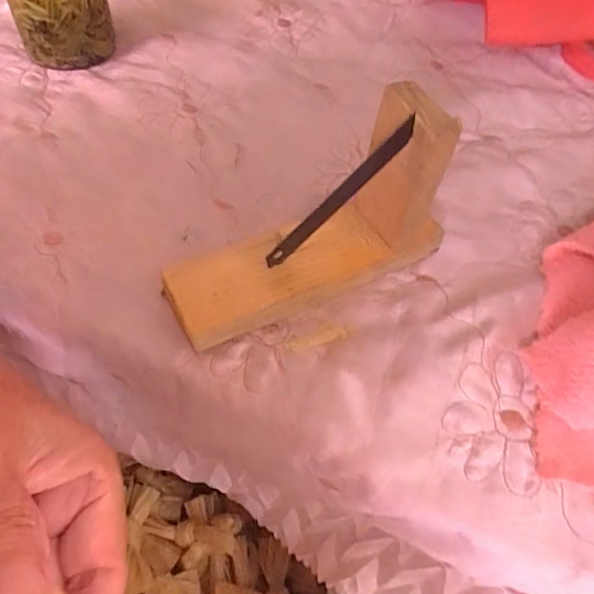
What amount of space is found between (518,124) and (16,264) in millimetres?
367

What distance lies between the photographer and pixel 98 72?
0.399 meters

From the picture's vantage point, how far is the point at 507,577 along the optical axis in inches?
9.50

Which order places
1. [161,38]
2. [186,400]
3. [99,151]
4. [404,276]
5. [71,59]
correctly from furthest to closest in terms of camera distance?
[161,38]
[71,59]
[99,151]
[404,276]
[186,400]

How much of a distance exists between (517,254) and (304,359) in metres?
0.157

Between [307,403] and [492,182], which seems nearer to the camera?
[307,403]

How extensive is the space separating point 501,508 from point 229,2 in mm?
453

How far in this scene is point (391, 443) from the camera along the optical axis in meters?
0.249

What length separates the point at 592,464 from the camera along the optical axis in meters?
0.247

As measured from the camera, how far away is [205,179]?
1.131 feet

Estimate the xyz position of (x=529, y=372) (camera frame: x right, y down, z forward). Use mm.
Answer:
(120, 39, 273)

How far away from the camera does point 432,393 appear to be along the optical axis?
0.852 ft

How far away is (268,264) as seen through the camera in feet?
0.906

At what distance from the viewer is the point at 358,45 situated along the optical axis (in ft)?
1.493

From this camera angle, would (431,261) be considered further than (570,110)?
No

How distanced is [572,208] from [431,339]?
16.2cm

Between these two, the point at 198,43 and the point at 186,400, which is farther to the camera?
the point at 198,43

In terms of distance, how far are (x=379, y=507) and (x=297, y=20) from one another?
0.414 m

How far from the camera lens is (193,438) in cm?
31.2

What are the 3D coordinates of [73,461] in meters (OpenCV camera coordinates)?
(-0.079, 0.058, 0.189)

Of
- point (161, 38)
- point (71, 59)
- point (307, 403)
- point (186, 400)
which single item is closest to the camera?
point (307, 403)

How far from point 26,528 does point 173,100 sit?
316 millimetres

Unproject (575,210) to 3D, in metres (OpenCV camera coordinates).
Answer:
(0.186, -0.058, 0.355)
